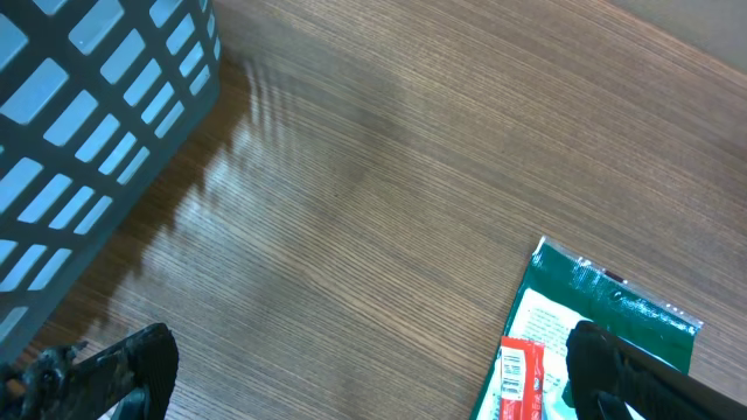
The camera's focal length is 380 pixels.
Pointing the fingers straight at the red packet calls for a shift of 10.9 centimeters right and 14.2 centimeters down.
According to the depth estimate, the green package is 29.3 centimeters from the camera.
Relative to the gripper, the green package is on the right.
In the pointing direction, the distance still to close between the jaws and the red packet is 13.3 centimeters.
